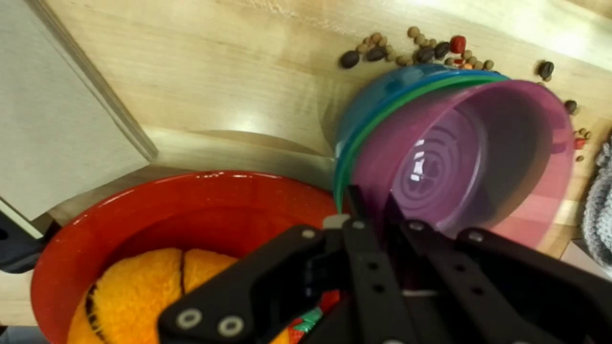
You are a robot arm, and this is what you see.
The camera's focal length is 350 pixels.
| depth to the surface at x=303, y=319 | 29.0 centimetres |
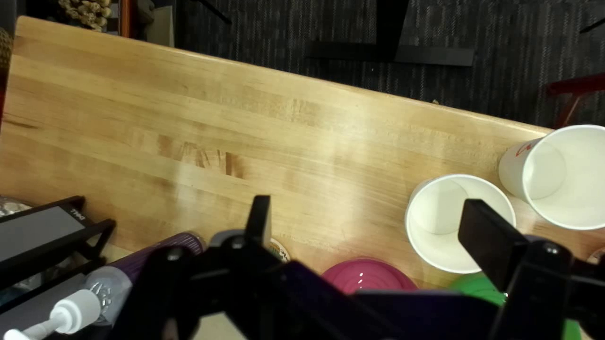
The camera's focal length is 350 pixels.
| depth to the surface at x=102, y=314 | 29.7 centimetres |
